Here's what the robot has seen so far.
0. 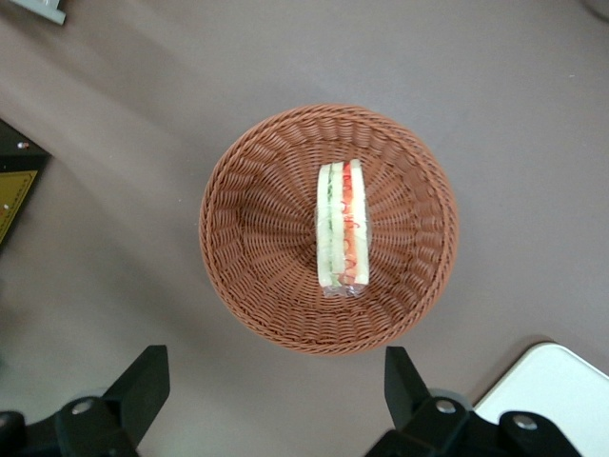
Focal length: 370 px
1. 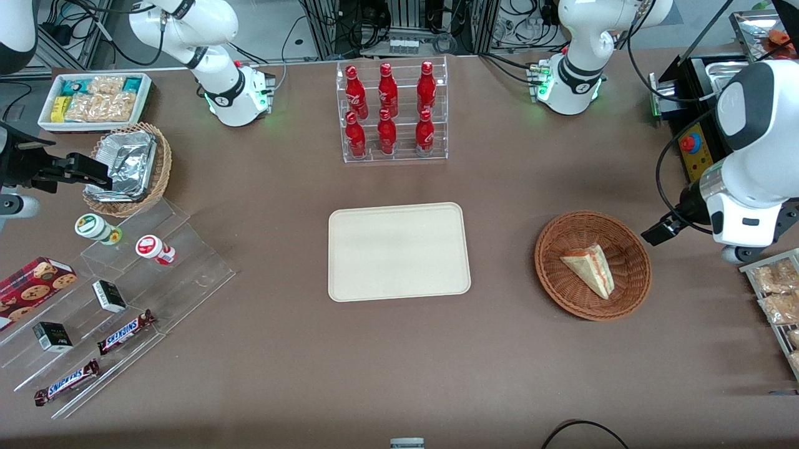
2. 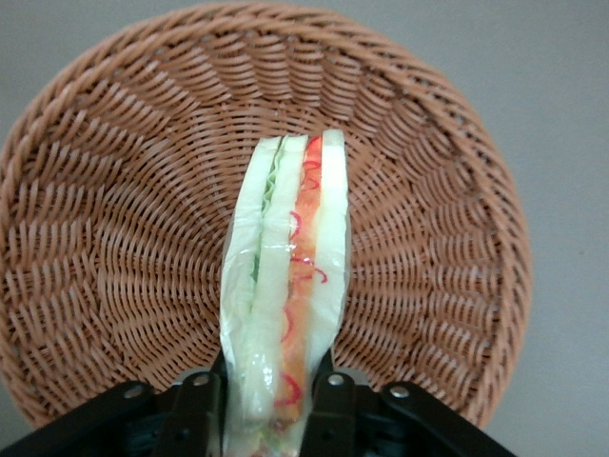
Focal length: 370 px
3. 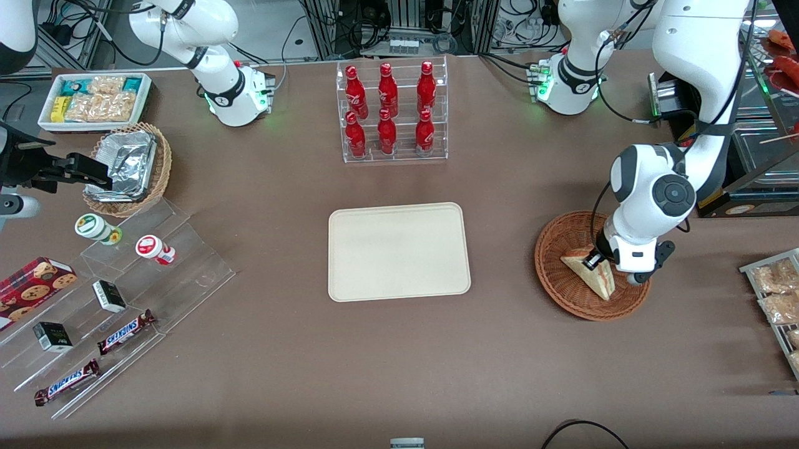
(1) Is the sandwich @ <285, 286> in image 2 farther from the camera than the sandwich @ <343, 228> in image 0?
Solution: Nope.
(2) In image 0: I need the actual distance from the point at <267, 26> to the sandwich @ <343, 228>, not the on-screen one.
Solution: 25.4cm.
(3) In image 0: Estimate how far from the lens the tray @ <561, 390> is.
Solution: 49.8cm.
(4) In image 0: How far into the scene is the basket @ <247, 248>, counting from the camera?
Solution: 47.5cm.
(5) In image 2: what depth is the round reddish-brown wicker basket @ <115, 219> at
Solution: 23.5cm.
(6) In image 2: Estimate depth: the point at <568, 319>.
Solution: 25.8cm.
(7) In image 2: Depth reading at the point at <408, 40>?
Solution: 23.1cm.
